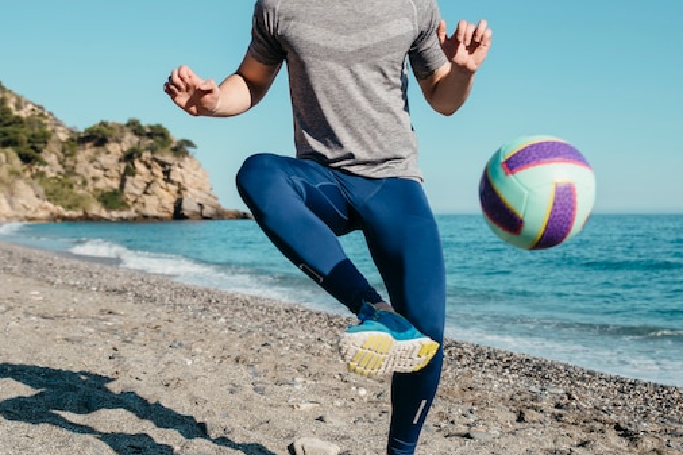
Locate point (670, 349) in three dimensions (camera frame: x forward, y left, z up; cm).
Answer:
(1094, -506, -187)

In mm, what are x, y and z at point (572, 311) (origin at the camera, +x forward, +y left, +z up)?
(15704, -5112, -1848)

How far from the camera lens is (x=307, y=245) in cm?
303

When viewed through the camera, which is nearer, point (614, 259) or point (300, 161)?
point (300, 161)

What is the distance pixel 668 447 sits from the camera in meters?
5.08

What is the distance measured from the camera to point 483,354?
29.6ft

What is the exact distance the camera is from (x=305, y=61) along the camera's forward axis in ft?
10.5

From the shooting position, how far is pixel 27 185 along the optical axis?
65.1 m

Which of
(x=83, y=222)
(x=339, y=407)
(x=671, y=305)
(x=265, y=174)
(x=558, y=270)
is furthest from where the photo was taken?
(x=83, y=222)

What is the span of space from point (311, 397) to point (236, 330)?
3.76m

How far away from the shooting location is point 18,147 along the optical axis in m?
70.4

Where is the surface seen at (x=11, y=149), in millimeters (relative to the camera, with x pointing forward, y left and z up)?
(68408, 31455, 7459)

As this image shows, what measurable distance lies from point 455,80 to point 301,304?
465 inches

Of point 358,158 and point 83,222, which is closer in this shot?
point 358,158

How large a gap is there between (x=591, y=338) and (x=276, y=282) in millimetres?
10196

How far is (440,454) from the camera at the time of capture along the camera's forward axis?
4364 mm

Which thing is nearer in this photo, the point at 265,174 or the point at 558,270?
the point at 265,174

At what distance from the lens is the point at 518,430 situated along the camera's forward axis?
5.22 meters

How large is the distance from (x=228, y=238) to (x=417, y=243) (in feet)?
168

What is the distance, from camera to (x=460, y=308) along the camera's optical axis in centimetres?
1558

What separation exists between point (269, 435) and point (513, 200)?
2205 millimetres

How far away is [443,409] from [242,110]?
317 cm

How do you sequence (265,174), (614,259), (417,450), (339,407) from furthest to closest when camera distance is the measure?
(614,259) → (339,407) → (417,450) → (265,174)
